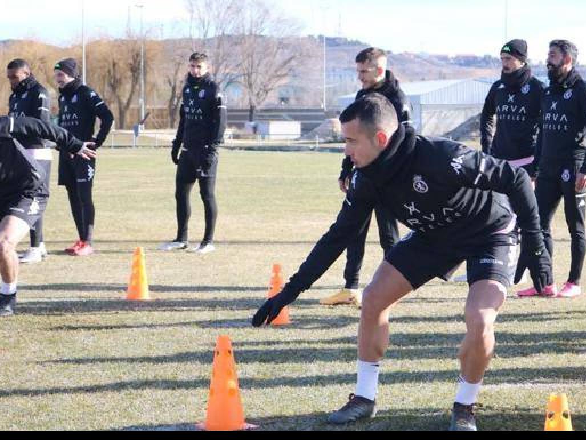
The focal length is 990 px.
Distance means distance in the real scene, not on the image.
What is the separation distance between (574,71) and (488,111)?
3.78 ft

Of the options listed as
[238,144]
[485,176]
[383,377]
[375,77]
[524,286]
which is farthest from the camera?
[238,144]

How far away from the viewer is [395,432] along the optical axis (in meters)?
5.44

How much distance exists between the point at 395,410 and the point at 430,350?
1674mm

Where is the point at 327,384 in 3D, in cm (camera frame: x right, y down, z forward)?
(23, 108, 650)

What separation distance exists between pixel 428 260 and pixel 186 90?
7840 mm

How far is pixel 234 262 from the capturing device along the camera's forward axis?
12.3 meters

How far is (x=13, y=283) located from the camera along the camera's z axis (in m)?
8.82

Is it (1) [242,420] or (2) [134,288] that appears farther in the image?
(2) [134,288]

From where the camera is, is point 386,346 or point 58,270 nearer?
point 386,346

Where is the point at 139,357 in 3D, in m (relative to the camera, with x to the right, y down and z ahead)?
(-1.13, 1.01, 7.32)

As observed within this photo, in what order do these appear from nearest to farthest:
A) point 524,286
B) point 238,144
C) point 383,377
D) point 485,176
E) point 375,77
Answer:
point 485,176 → point 383,377 → point 375,77 → point 524,286 → point 238,144

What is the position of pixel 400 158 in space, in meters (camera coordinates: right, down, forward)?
(0.58, -0.33, 5.31)

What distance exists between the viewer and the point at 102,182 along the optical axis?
26.9 metres

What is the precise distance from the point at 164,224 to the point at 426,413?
11230mm

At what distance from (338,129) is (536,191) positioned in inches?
2284

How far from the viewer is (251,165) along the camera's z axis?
35719 millimetres

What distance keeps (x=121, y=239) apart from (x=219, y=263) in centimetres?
290

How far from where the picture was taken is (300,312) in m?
9.03

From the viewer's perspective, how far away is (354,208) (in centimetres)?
564

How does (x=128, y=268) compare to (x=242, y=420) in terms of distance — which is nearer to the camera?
(x=242, y=420)

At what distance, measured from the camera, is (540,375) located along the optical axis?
6.66 metres

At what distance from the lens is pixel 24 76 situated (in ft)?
39.5
